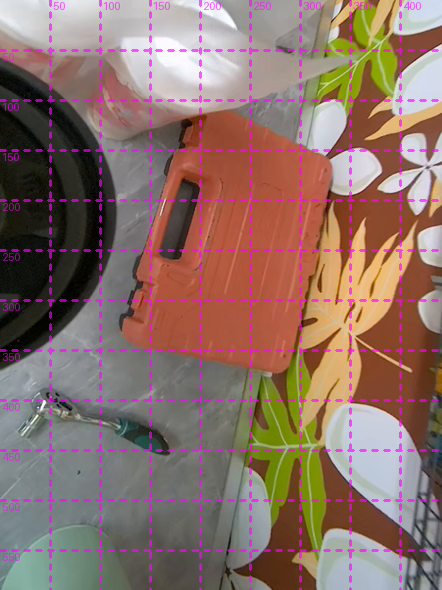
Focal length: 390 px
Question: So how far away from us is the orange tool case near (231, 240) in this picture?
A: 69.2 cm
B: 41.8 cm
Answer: B

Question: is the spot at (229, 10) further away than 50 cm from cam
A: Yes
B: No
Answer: B

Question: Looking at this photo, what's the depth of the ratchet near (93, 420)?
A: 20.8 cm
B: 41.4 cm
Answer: B

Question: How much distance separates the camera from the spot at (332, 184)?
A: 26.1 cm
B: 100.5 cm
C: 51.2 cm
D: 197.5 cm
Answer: C

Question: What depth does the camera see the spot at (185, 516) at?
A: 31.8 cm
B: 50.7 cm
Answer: B

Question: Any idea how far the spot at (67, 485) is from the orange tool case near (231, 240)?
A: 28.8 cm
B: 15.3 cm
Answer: A

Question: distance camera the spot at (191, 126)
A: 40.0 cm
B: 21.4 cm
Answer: A

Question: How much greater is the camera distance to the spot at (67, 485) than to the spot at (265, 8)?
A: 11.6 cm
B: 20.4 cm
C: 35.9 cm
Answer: B

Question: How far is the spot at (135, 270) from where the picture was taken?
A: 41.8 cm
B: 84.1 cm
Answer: A

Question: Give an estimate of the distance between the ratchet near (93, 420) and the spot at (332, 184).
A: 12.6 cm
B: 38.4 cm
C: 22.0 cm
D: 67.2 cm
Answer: B

